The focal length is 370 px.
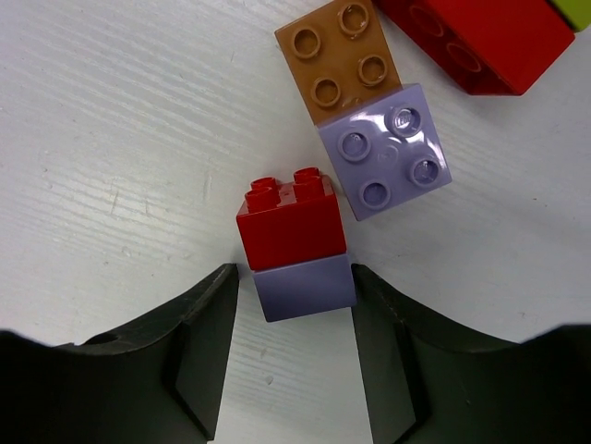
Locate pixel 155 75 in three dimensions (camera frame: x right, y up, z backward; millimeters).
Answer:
(-48, 51, -127)

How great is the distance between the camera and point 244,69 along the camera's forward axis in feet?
0.414

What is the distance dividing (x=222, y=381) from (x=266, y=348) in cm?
4.4

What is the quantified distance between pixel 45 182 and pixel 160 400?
11.1 centimetres

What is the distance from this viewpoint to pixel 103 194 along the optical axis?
141 millimetres

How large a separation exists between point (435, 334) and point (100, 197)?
12.8 centimetres

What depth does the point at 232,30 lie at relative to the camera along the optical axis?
4.81 inches

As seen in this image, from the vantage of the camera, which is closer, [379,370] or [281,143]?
[379,370]

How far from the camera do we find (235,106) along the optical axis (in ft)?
0.427

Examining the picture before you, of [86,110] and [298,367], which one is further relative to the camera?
[298,367]

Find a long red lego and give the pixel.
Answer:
(476, 37)

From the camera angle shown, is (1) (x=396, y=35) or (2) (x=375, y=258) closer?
(1) (x=396, y=35)

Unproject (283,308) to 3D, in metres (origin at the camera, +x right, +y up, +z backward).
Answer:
(-0.003, -0.029, -0.121)

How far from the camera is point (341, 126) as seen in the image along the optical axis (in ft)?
0.344

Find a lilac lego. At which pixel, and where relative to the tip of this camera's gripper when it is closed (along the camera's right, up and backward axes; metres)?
[305, 287], offset (0.004, -0.001, 0.031)

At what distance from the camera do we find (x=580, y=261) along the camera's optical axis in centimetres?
14.9

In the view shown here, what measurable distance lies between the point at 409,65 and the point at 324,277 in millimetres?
79

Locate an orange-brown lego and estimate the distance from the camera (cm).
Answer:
(337, 57), 11.5 cm

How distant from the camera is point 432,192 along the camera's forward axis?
140 millimetres

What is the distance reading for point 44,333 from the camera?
0.531ft
